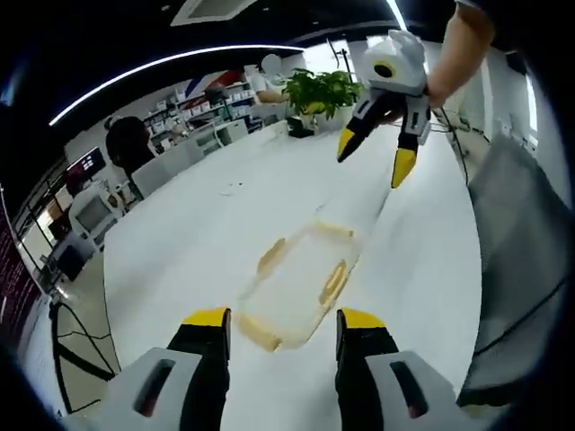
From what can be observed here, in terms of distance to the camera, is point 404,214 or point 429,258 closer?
point 429,258

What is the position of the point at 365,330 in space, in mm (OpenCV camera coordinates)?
(39, 53, 76)

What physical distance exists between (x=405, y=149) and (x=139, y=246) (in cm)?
62.9

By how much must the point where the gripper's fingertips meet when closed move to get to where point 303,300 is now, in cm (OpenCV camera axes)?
(2.5, 4.6, 9.7)

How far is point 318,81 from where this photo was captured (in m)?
0.656

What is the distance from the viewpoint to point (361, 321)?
85mm

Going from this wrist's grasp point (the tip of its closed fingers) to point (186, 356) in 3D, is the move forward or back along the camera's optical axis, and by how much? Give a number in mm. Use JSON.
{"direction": "back", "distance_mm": 75}

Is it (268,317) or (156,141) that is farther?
(156,141)

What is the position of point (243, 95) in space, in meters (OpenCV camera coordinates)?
(-1.271, -3.922, 4.849)

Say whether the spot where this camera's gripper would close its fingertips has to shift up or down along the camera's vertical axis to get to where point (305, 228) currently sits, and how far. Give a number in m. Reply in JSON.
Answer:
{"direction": "up", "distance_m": 0.040}

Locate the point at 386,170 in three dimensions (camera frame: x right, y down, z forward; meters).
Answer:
(0.254, -0.130, 0.414)

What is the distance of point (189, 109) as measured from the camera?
163.11 inches

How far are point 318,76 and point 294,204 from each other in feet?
2.262

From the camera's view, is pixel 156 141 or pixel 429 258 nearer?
pixel 429 258

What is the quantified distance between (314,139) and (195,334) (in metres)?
0.789

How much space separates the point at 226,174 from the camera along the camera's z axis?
2.112 ft

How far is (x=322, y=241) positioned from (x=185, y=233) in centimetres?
31.7

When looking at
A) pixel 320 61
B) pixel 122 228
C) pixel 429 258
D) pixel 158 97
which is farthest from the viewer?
pixel 320 61

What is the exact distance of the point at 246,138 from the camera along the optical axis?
43.13 inches

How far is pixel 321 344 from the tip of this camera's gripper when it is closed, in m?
0.103

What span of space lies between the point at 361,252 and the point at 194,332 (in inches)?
9.40

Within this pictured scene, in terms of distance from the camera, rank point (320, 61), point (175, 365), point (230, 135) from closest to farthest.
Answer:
1. point (175, 365)
2. point (230, 135)
3. point (320, 61)

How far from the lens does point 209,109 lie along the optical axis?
13.996 ft

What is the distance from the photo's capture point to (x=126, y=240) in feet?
1.606

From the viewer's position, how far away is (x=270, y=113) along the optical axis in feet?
4.786

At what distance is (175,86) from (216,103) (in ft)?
6.100

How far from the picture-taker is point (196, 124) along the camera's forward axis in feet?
13.201
